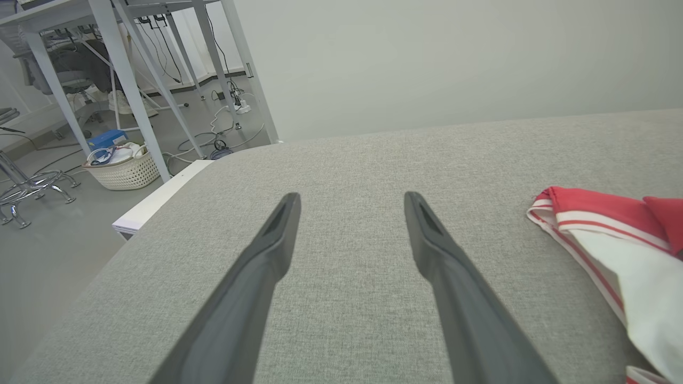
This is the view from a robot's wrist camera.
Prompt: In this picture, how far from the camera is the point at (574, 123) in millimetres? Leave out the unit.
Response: 354

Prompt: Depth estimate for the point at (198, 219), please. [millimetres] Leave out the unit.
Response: 317

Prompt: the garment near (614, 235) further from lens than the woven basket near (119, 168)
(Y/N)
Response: N.

